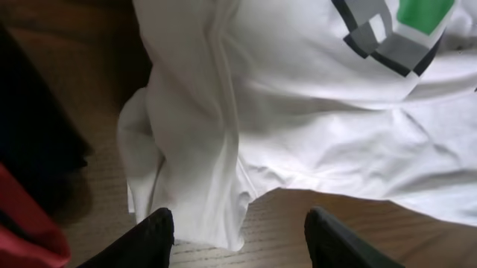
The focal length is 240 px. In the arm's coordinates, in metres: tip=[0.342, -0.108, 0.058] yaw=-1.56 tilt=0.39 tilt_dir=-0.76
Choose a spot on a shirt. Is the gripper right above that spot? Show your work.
Shirt: pixel (202, 171)
Going straight down, the gripper lands at: (213, 172)
Gap right in the picture ~ -0.007 m
Gap up in the picture ~ 0.001 m
Picture right, in the arm's axes = (cos(yaw), sin(yaw)) = (cos(-1.56), sin(-1.56)) = (0.011, -1.000)
Picture up, in the arm's axes = (-sin(yaw), cos(yaw)) = (1.000, 0.011)
Move = gap right * picture right + gap up * picture up = -0.007 * (0.011, -1.000) + 0.001 * (1.000, 0.011) = (0.001, 0.007) m
Goal = tip + move = (0.342, -0.108) + (0.001, 0.007) = (0.343, -0.101) m
Distance to move = sqrt(0.001**2 + 0.007**2) = 0.007 m
Lined up (within 0.02 m)? 0.007 < 0.02, so yes
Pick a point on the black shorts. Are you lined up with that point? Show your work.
Black shorts: pixel (30, 112)
Going straight down, the gripper lands at: (213, 172)
Gap right in the picture ~ -0.092 m
Gap up in the picture ~ 0.038 m
Picture right, in the arm's axes = (cos(yaw), sin(yaw)) = (cos(-1.56), sin(-1.56)) = (0.011, -1.000)
Picture up, in the arm's axes = (-sin(yaw), cos(yaw)) = (1.000, 0.011)
Move = gap right * picture right + gap up * picture up = -0.092 * (0.011, -1.000) + 0.038 * (1.000, 0.011) = (0.037, 0.092) m
Goal = tip + move = (0.342, -0.108) + (0.037, 0.092) = (0.379, -0.016) m
Distance to move = sqrt(0.037**2 + 0.092**2) = 0.099 m
Lined up (within 0.02 m)? 0.099 >= 0.02, so no
